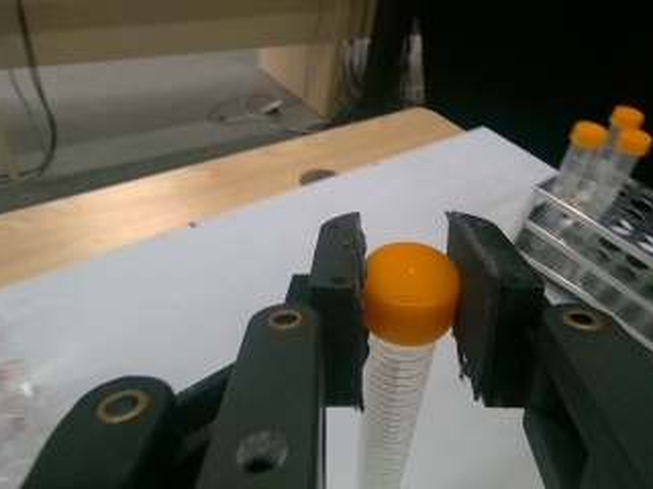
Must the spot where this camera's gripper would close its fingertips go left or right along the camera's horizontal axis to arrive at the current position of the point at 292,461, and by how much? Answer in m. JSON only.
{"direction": "left", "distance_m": 0.022}

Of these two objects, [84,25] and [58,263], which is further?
[84,25]

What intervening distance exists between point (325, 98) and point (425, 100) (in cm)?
52.2

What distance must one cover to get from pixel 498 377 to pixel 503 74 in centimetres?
127.6

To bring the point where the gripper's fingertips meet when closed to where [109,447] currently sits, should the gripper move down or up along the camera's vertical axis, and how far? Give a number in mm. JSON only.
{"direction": "down", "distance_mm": 17}

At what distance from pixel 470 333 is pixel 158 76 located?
2261 millimetres

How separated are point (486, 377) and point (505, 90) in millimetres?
1275

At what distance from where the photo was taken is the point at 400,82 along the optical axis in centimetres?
151.2

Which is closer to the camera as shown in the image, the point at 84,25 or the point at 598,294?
the point at 598,294

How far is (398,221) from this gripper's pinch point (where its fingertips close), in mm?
292

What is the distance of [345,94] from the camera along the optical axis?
1.886m

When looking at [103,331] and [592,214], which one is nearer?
[103,331]

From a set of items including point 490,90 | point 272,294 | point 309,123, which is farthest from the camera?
point 309,123

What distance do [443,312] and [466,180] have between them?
407mm

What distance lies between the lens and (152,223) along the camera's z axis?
384mm

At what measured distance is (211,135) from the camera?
1739 mm

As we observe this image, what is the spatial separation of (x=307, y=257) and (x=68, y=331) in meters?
0.164

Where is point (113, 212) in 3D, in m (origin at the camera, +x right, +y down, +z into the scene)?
(-0.181, -0.027, 0.388)

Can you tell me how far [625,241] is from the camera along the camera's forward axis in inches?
11.64

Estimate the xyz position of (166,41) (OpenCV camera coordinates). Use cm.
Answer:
(-49.0, -62.5, 138.7)

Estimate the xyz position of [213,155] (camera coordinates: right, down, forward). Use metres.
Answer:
(-0.408, -0.323, 1.638)

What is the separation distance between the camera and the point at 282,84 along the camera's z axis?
85.08 inches

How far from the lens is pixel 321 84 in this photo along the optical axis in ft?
6.156

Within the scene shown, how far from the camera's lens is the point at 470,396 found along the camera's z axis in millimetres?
276

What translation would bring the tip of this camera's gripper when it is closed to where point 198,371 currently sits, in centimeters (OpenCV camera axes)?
(-9.3, 6.9, 15.5)

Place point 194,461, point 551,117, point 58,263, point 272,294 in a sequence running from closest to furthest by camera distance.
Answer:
1. point 194,461
2. point 272,294
3. point 58,263
4. point 551,117

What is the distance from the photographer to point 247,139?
1.751 metres
